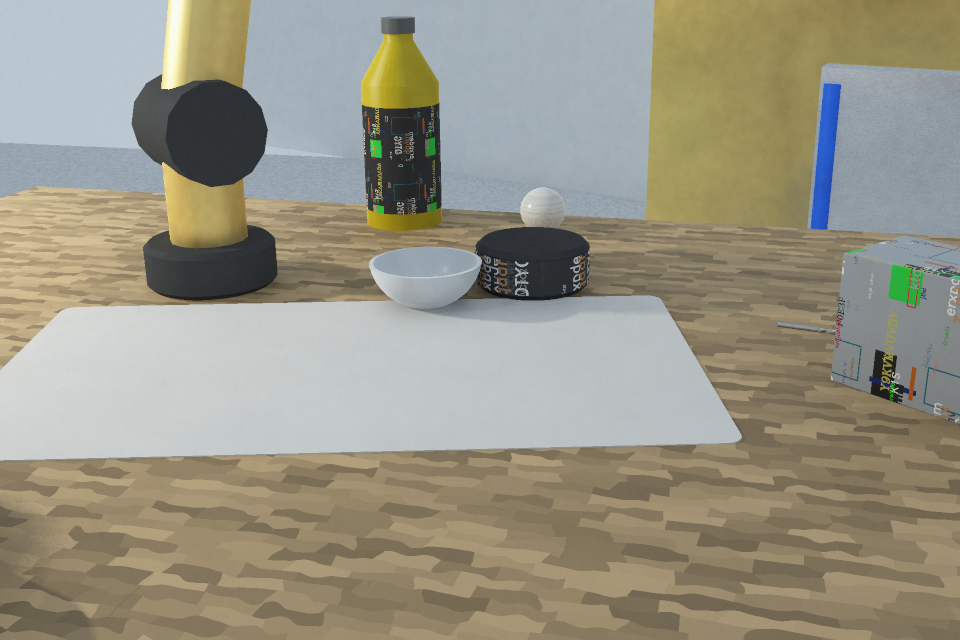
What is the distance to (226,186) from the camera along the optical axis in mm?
804

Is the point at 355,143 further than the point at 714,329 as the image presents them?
Yes

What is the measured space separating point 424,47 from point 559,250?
442.2 centimetres

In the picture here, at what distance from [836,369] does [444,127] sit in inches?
179.50

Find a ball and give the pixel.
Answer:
[542,208]

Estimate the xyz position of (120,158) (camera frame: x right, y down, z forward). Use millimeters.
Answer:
(-1823, -819, 5565)

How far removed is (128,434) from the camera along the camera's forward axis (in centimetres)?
58.7

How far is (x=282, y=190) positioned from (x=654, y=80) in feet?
9.692

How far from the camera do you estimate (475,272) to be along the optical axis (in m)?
0.771

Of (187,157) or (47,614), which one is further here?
(187,157)

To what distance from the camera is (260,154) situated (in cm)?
79.8

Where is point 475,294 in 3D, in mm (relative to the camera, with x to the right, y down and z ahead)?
(-3, -19, 811)

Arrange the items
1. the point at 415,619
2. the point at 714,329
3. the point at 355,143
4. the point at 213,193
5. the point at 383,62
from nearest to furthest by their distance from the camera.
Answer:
the point at 415,619
the point at 714,329
the point at 213,193
the point at 383,62
the point at 355,143

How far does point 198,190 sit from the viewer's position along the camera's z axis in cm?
79.6

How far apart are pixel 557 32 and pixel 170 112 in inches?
158.20

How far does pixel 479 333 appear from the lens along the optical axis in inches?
28.73

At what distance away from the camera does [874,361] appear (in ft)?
2.038

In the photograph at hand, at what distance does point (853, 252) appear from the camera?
0.622 meters
